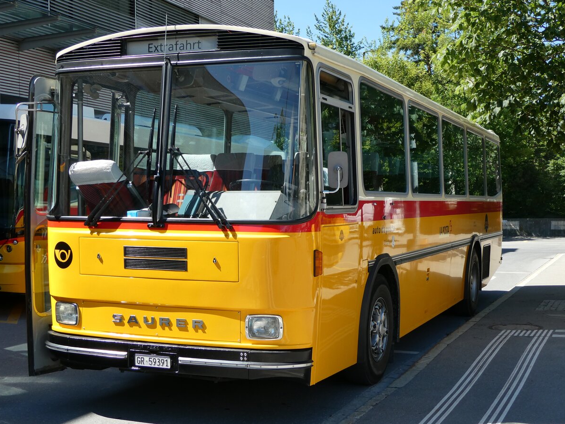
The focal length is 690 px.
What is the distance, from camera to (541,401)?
5.98 meters

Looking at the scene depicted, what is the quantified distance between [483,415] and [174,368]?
2536mm

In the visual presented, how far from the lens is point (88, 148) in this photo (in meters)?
5.75

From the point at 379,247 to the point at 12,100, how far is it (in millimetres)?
11979

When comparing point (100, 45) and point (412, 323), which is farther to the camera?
point (412, 323)

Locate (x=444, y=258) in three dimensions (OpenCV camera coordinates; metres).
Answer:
(2.15, 0.61, 9.13)

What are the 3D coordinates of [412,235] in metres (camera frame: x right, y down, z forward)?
(1.45, 0.26, 7.64)

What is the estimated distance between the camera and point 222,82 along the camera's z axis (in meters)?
5.25

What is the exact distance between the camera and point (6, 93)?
15850 millimetres

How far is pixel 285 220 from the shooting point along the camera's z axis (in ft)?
16.2

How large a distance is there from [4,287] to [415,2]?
29.8 feet

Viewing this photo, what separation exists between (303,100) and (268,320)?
163cm

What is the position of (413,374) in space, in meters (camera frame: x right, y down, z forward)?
(1.33, 1.65, 7.00)

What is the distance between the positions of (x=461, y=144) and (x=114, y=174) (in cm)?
663

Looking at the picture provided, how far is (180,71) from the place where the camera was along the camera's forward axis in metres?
5.31

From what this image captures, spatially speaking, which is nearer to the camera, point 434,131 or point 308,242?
point 308,242

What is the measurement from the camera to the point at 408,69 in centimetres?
4384

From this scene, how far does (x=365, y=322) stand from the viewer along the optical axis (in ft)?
19.9

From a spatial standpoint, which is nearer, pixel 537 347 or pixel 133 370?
pixel 133 370

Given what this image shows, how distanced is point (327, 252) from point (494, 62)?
835 centimetres

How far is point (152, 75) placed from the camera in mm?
5407
